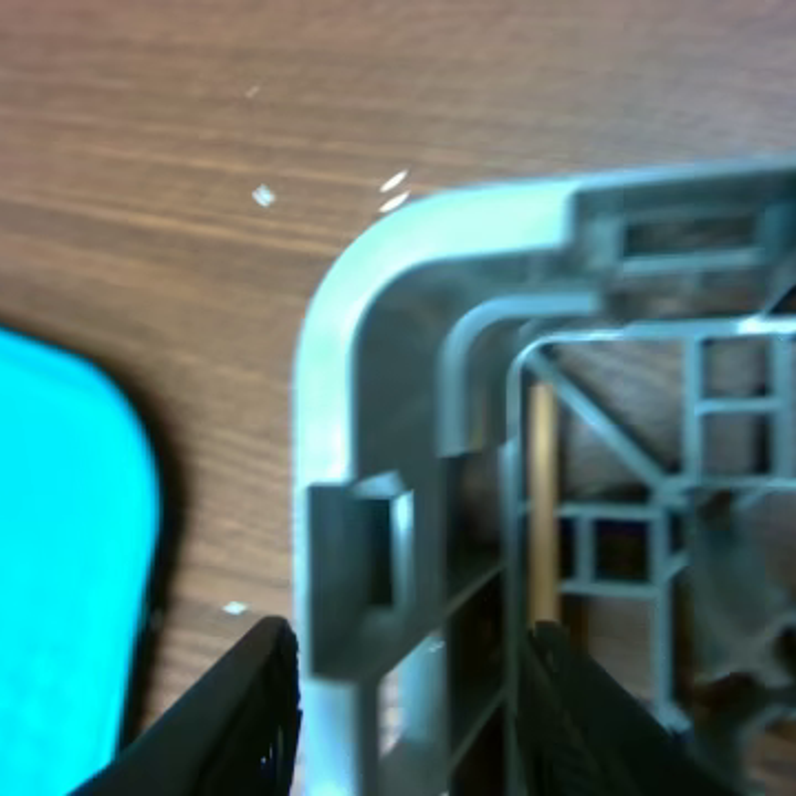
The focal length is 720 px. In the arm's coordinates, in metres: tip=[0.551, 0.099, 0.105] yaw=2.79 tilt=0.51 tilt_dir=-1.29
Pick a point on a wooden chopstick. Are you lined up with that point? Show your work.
Wooden chopstick: pixel (540, 498)
Spot straight below the gripper: (525, 520)
Gap right in the image ≈ 0.003 m
Gap up in the image ≈ 0.005 m
Image right, in the arm's axes = (cos(yaw), sin(yaw)) = (cos(2.79), sin(2.79)) = (-0.939, 0.344)
Image up, in the arm's axes = (-sin(yaw), cos(yaw)) = (-0.344, -0.939)
Move = gap right × image right + gap up × image up = 0.003 × (-0.939, 0.344) + 0.005 × (-0.344, -0.939) = (-0.005, -0.004) m
Target = tip + move = (0.551, 0.099) + (-0.005, -0.004) = (0.546, 0.095) m
Distance to move = √((-0.005)² + (-0.004)²) = 0.006 m
Lined up (within 0.02 m)? 0.006 < 0.02, so yes
